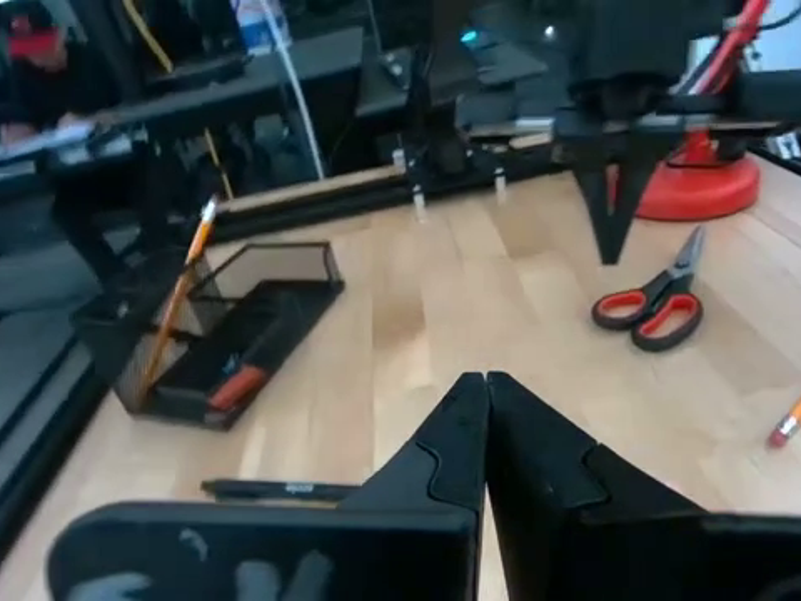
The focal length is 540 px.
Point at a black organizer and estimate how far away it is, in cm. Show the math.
Pixel: (254, 306)
Opposite edges: (118, 396), (308, 244)
Span in the image = √((308 − 118)² + (396 − 244)²) = 243 px
True span ≈ 22.0 cm
Depth = focal length × true span / span in the image = 540 × 22.0 / 243 = 48.9 cm
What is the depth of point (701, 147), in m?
0.566
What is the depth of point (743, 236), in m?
0.492
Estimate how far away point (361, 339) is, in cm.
47.2
